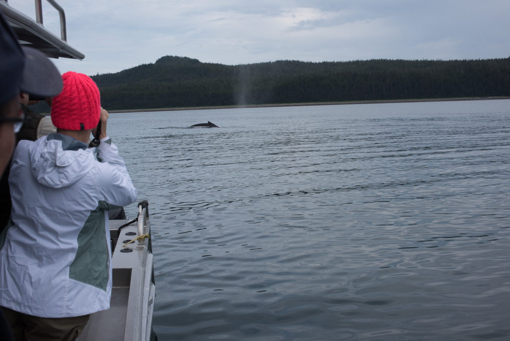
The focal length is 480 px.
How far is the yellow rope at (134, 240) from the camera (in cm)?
511.9
